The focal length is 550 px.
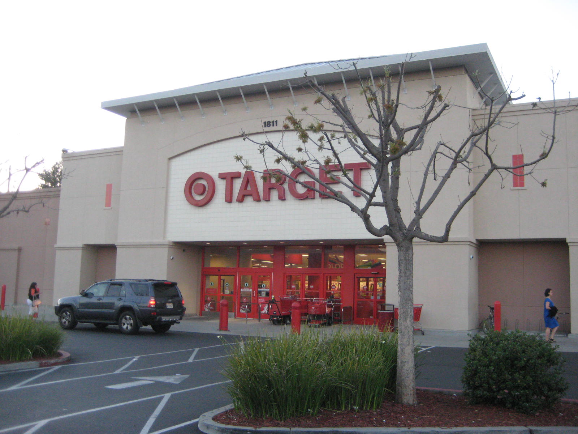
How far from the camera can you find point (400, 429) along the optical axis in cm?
637

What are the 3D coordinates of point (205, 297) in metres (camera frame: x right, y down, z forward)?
(-4.01, 3.87, 26.34)

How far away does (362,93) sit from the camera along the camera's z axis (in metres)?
9.12

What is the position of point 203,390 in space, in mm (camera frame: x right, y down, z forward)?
(-1497, 3041, 9578)

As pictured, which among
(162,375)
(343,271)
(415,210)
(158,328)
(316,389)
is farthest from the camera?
(343,271)

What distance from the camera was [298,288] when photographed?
2439cm

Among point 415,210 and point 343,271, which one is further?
point 343,271

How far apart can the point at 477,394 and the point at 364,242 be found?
582 inches

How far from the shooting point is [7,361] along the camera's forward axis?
11328 mm

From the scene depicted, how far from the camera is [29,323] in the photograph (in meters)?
12.1

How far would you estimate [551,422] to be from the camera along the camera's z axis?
6777mm

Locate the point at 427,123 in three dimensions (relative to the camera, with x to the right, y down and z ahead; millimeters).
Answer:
(2155, -1449, 8484)

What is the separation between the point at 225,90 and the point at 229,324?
32.5 feet

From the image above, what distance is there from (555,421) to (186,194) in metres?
19.5

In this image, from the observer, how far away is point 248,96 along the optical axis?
77.8ft

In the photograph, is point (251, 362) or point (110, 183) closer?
point (251, 362)

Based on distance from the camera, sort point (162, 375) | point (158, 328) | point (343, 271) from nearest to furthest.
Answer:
point (162, 375)
point (158, 328)
point (343, 271)

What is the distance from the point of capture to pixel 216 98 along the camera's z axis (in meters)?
24.3

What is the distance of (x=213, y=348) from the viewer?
1543 cm

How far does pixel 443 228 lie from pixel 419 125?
11.8m

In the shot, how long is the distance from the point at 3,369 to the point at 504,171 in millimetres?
17145

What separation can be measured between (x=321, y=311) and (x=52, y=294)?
16.3 metres
